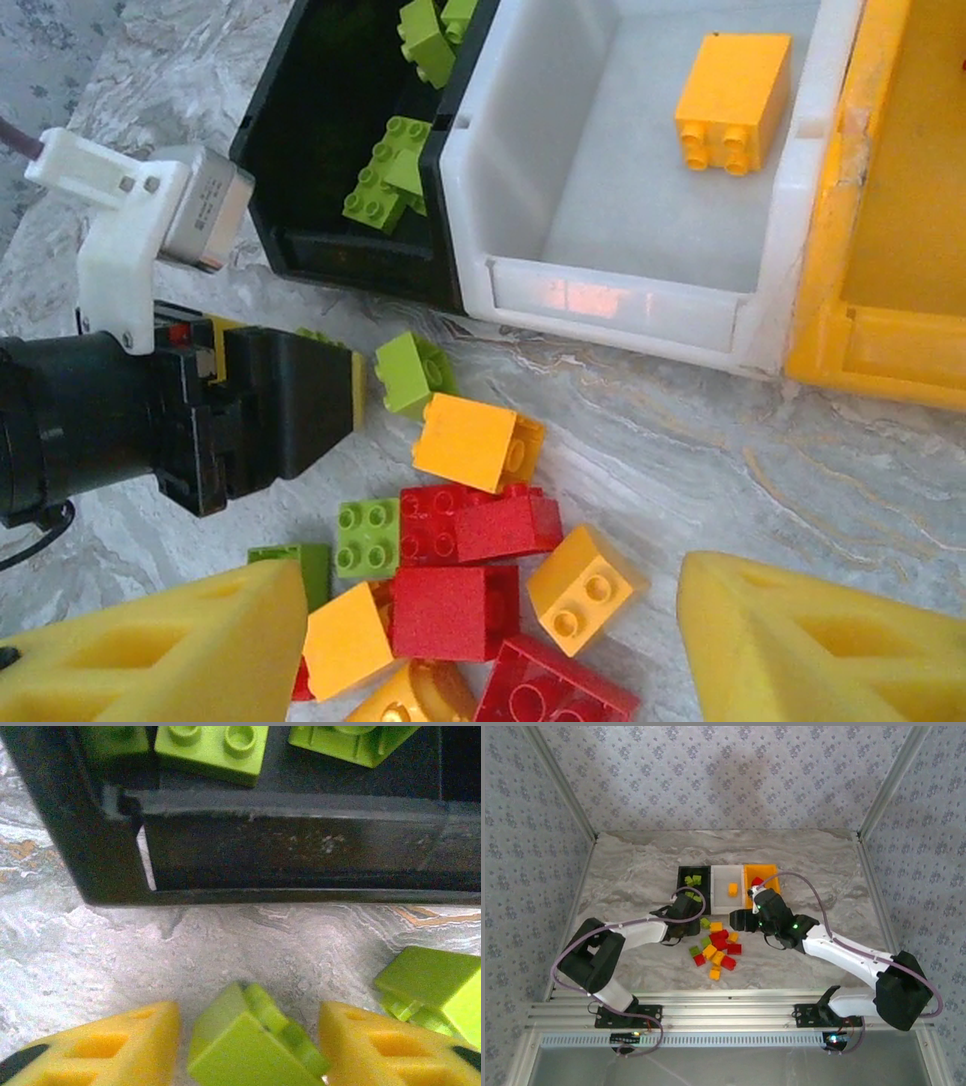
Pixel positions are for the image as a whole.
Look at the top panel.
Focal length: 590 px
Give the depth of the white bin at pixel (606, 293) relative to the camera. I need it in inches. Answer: 8.2 inches
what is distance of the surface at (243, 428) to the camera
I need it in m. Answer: 0.217 metres
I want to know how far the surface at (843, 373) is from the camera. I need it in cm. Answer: 17.2 centimetres
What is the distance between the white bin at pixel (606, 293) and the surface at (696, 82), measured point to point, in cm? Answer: 9.4 centimetres
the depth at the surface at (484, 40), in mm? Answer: 218 millimetres
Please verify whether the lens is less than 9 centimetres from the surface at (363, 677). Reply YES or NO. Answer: NO
